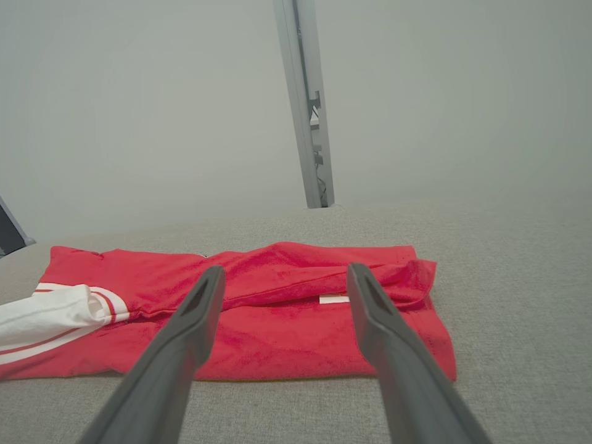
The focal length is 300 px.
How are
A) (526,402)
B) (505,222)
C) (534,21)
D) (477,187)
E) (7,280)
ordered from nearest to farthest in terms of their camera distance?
(526,402) < (505,222) < (7,280) < (534,21) < (477,187)

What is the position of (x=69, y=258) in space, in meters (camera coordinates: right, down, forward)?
(-0.261, 0.042, 0.333)

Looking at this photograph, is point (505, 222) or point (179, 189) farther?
point (179, 189)

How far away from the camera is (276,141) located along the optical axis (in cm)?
70.3

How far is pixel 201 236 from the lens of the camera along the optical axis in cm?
42.6

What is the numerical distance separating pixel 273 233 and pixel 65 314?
235 mm

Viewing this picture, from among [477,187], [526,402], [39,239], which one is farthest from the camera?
[39,239]

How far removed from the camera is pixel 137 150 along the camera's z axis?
757 millimetres

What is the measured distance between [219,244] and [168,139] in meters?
0.46

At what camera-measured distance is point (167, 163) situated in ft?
2.50

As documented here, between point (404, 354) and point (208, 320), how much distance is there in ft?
0.16

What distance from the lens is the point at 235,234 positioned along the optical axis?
415 mm

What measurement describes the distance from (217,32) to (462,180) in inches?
23.32

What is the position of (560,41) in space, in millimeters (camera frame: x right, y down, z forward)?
(457, -311, 546)

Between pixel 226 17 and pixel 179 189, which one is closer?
pixel 226 17

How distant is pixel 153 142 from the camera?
0.74 metres

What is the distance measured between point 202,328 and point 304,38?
66.2 cm

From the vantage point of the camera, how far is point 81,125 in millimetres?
745

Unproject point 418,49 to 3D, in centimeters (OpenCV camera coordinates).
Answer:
(22.4, -31.7, 58.9)

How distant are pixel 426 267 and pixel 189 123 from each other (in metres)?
0.65

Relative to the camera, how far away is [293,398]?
0.18 meters

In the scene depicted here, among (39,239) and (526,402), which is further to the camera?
(39,239)

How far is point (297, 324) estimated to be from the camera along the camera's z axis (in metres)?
0.22
